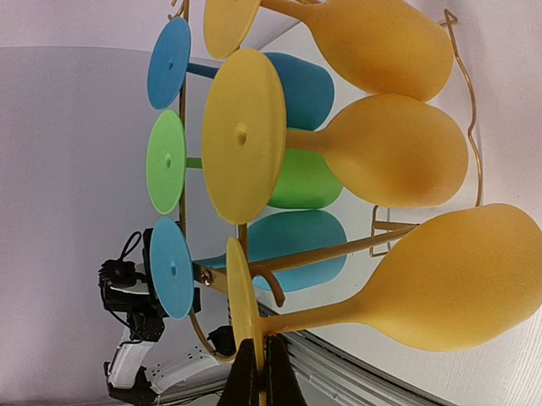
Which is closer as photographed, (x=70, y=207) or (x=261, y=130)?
(x=261, y=130)

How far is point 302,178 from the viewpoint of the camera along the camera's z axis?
24.7 centimetres

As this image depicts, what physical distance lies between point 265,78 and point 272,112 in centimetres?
1.4

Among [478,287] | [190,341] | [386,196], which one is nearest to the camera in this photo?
[478,287]

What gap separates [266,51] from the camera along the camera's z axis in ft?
2.289

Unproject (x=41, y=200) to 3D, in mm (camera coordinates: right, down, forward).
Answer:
(-572, -7, 596)

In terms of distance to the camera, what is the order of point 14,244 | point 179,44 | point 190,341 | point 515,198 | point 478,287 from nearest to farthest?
1. point 478,287
2. point 179,44
3. point 515,198
4. point 14,244
5. point 190,341

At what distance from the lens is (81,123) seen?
2.107 feet

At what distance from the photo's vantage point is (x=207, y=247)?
33.08 inches

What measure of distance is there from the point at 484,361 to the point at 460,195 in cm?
23.3

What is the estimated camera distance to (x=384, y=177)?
0.491 ft

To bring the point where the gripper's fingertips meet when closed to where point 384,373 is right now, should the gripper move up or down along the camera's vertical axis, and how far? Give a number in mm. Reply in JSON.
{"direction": "down", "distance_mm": 250}

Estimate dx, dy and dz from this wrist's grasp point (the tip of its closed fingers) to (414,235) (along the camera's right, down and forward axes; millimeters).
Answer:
(71, -37, 31)

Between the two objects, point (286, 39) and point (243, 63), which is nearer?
point (243, 63)

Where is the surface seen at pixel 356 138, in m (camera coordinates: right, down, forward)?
(0.048, -0.034, 0.146)

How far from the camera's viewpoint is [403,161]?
0.484 ft

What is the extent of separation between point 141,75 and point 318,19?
73.6cm

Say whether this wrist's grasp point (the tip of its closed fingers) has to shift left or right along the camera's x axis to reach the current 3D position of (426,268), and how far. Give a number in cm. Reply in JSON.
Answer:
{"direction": "right", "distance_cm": 6.9}

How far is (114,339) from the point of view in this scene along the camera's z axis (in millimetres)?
696

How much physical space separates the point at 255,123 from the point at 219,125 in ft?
0.096

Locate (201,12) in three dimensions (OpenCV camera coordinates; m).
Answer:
(-0.146, -0.438, 0.557)

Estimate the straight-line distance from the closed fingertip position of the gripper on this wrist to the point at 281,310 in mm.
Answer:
635

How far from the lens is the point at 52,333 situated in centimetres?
59.9

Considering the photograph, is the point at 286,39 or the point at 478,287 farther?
the point at 286,39

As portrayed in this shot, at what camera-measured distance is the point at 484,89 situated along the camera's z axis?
0.276 meters

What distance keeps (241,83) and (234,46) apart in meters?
0.028

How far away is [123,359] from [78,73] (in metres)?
0.721
